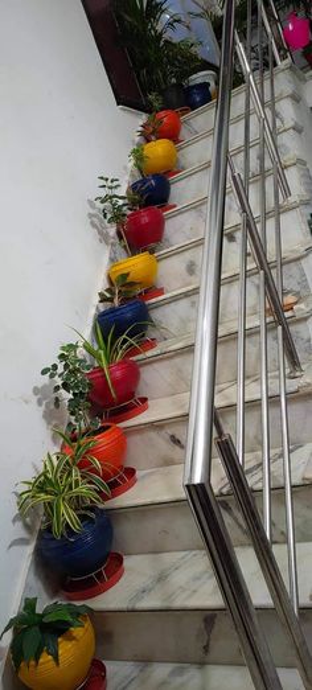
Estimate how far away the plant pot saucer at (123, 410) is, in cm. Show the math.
Endpoints: (103, 421), (148, 402)
Physical size ≈ 20.1 cm
Apparent size = √((148 − 103)² + (421 − 402)²) = 49 px
Focal length ≈ 470 px
Distance = focal length × physical size ÷ apparent size = 470 × 20.1 ÷ 49 = 192.8 cm
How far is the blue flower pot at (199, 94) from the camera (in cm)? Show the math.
Endpoints: (185, 99), (210, 93)
Physical size ≈ 19.4 cm
Apparent size = √((210 − 185)² + (99 − 93)²) = 26 px
Distance = focal length × physical size ÷ apparent size = 470 × 19.4 ÷ 26 = 350.7 cm
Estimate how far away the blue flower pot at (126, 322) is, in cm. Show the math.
Endpoints: (100, 329), (149, 313)
Physical size ≈ 23.2 cm
Apparent size = √((149 − 100)² + (329 − 313)²) = 52 px
Distance = focal length × physical size ÷ apparent size = 470 × 23.2 ÷ 52 = 209.7 cm
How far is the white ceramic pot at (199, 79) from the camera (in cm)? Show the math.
Endpoints: (212, 70), (212, 98)
Physical size ≈ 22.1 cm
Apparent size = 98 − 70 = 28 px
Distance = focal length × physical size ÷ apparent size = 470 × 22.1 ÷ 28 = 371.0 cm
